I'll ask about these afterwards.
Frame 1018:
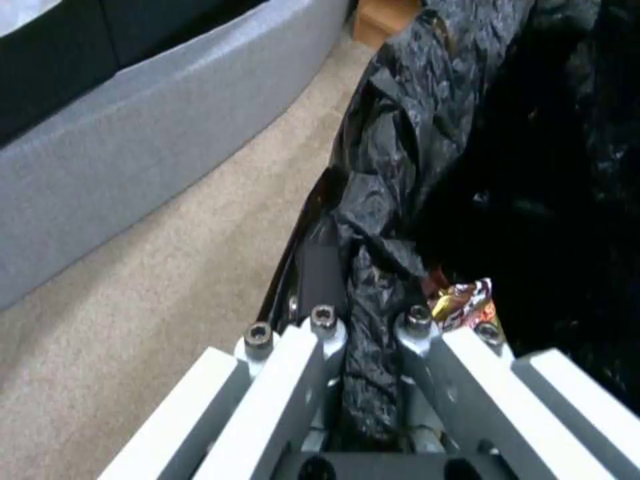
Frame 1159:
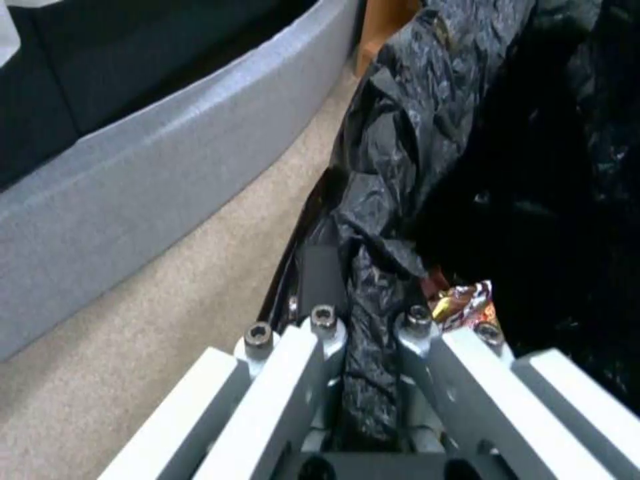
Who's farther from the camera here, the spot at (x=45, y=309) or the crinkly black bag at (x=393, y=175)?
spot at (x=45, y=309)
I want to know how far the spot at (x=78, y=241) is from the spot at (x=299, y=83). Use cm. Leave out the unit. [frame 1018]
50.6
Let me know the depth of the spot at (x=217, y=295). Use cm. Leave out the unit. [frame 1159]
53.9
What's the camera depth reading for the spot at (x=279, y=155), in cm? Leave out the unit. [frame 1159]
71.0
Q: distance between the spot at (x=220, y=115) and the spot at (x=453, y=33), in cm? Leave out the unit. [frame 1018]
51.4
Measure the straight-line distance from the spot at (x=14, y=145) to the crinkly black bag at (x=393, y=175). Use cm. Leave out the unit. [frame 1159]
42.0
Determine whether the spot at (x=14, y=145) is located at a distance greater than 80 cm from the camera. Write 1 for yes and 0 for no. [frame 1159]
0
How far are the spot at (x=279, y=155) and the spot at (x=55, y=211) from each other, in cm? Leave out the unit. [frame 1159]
41.4
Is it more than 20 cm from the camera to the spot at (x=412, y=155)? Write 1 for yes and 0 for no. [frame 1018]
0
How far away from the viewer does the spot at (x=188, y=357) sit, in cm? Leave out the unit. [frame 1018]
47.0
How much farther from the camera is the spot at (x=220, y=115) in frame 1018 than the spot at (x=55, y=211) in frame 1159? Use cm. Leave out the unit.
19.8
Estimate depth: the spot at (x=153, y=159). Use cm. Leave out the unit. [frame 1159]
45.5
